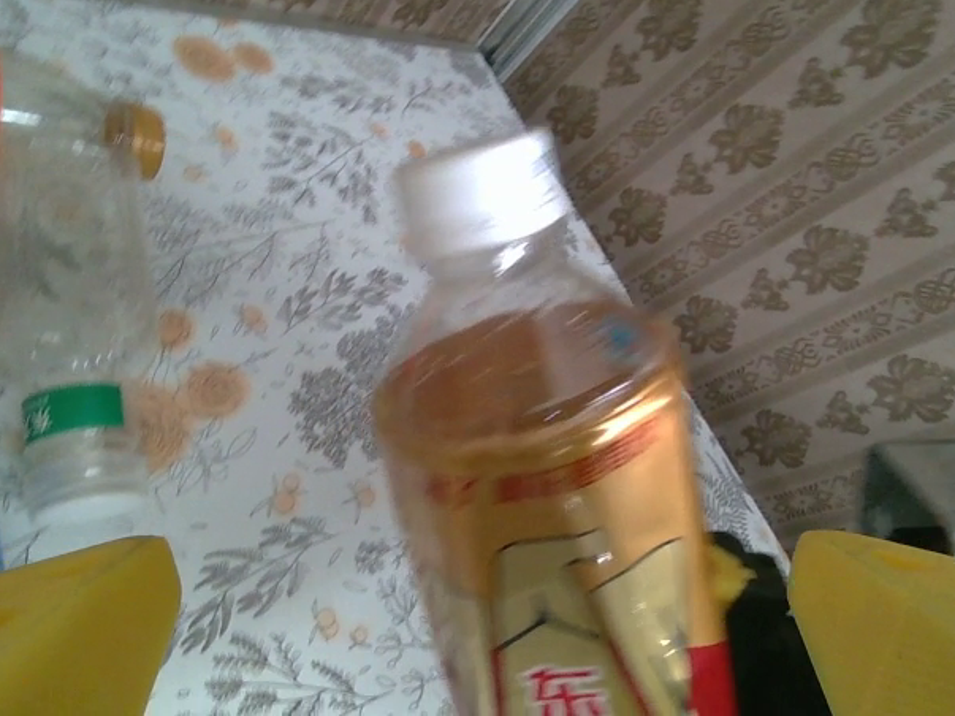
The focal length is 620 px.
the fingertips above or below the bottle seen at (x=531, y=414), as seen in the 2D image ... Below.
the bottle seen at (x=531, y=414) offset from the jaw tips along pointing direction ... 1.8 cm.
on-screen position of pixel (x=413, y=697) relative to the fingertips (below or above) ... Below.
